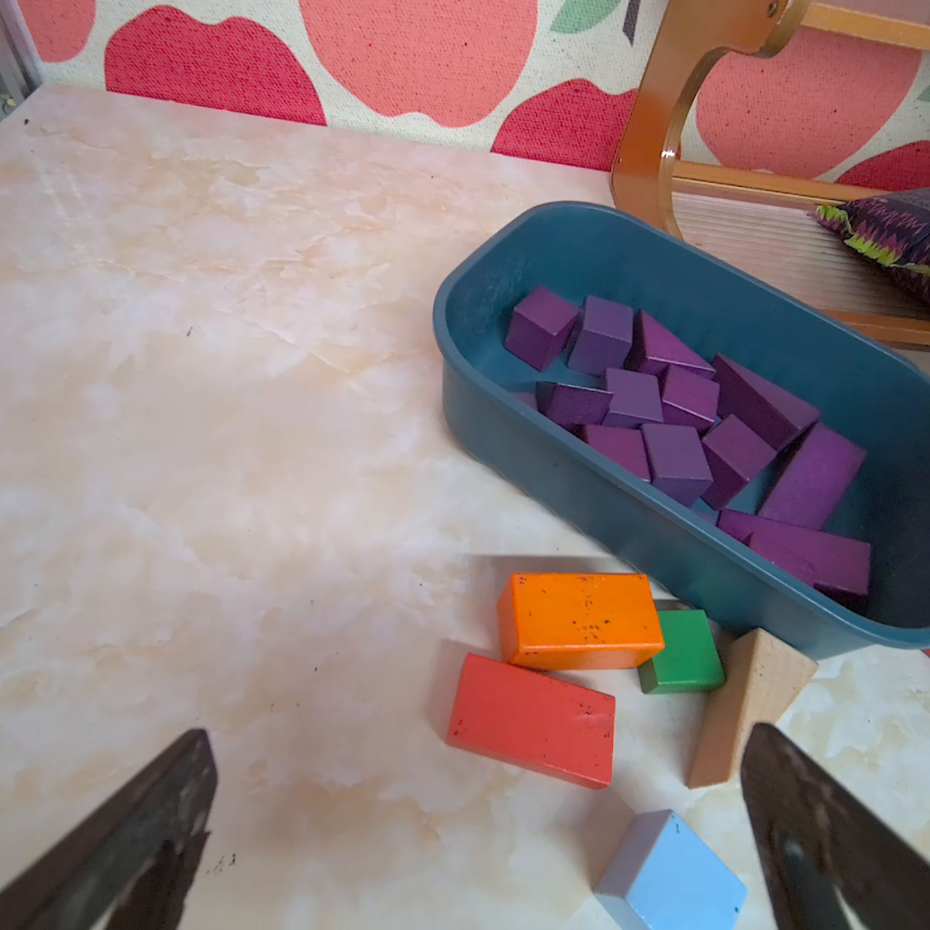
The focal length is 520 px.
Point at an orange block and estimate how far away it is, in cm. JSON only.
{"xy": [576, 621], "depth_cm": 20.2}
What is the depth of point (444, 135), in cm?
47.7
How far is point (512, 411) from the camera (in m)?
0.204
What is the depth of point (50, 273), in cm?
29.8
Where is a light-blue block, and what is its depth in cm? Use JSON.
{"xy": [669, 886], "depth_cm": 15.9}
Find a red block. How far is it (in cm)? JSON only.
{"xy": [525, 718], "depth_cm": 19.2}
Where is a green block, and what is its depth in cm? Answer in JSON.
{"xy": [685, 666], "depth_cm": 21.2}
